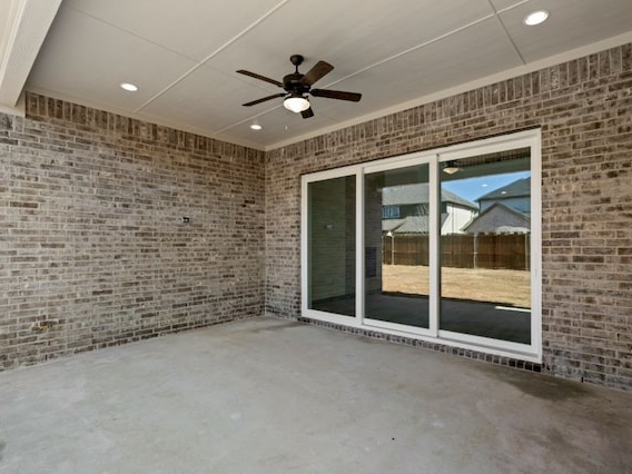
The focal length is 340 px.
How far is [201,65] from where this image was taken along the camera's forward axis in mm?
3740

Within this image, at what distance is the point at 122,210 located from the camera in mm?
5012

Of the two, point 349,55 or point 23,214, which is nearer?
point 349,55

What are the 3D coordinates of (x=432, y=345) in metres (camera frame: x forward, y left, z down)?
(4.46, -1.56, 1.45)

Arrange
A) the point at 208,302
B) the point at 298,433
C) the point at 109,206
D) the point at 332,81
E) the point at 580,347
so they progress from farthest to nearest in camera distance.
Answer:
1. the point at 208,302
2. the point at 109,206
3. the point at 332,81
4. the point at 580,347
5. the point at 298,433

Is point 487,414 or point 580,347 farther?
point 580,347

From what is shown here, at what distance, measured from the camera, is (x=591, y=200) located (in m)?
3.28

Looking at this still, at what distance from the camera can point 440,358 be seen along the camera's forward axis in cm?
411

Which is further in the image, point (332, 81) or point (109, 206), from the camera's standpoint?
point (109, 206)

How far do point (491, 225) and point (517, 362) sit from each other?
1617 mm

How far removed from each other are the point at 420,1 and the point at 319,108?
228cm

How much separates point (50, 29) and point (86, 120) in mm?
1788

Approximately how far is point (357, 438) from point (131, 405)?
6.64 ft

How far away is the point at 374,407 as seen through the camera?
9.52ft

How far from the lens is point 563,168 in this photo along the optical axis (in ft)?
11.3

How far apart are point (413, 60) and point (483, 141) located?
1.35 meters

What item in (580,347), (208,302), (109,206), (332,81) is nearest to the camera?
(580,347)

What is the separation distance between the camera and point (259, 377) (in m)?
3.60

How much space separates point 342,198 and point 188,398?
3.77 m

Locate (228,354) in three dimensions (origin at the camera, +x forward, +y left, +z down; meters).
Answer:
(4.37, 1.12, 1.51)

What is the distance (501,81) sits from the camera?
3874 mm

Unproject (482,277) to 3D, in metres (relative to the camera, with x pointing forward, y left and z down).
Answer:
(4.27, -2.14, 0.52)

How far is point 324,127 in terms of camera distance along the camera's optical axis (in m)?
5.69
